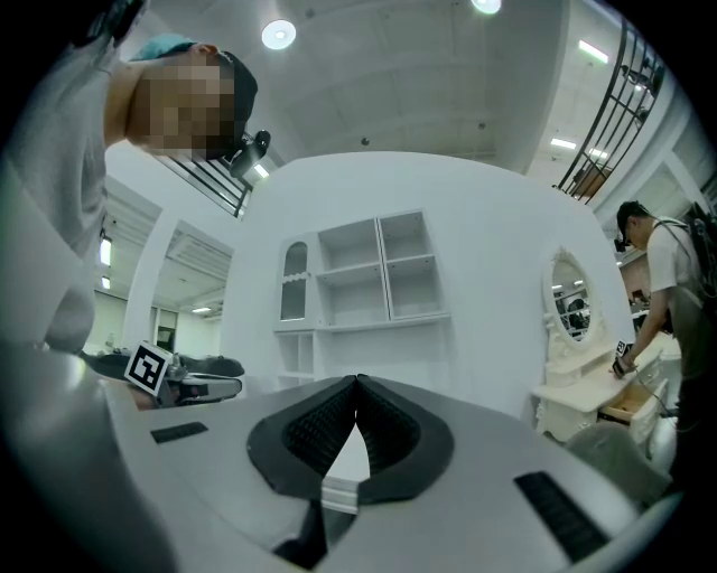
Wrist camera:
> Please verify whether the lens is less than 7.2 feet from the white wall seen at 493,225.
Yep.
> How long would a straight line from the surface at 309,171 to the white wall seen at 493,225 be? Tell me briefly.
Roughly 7 feet.
> What's the camera depth reading for the surface at 257,307? Tell me briefly.
The camera is 5 feet from the surface at 257,307.
> Judging from the image, how far is the surface at 257,307 from the surface at 501,200? Tell me briefly.
Best guess: 7 feet.
> Guess how far the surface at 300,193 is from the lens. Tell me briefly.
The depth is 6 feet.
